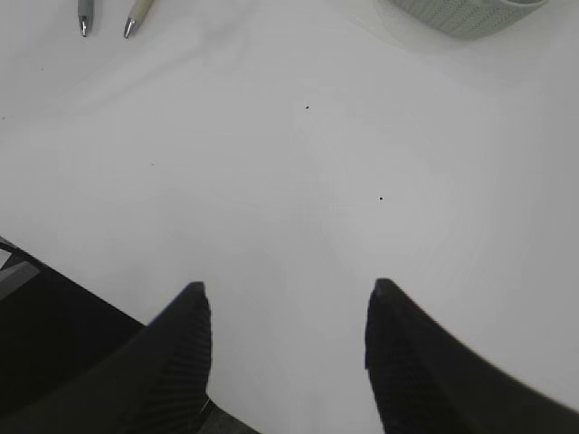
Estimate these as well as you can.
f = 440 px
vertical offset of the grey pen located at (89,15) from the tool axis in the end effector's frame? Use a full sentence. The up/down offset of the grey pen located at (89,15) from the tool axis, in the end effector's frame, is 58 mm up.
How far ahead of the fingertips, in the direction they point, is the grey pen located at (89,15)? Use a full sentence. The grey pen located at (89,15) lies ahead of the gripper tips, along the gripper axis, by 327 mm.
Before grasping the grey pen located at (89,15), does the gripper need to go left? yes
